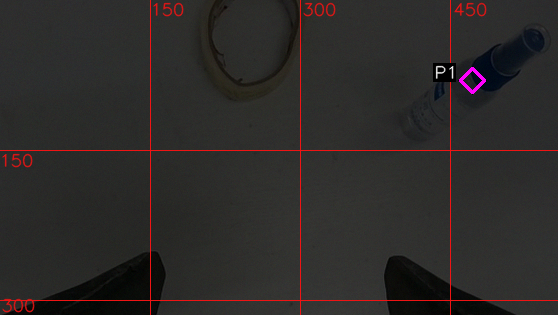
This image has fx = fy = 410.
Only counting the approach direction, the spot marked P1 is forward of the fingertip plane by fourteen centimetres.
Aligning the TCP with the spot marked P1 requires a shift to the right.
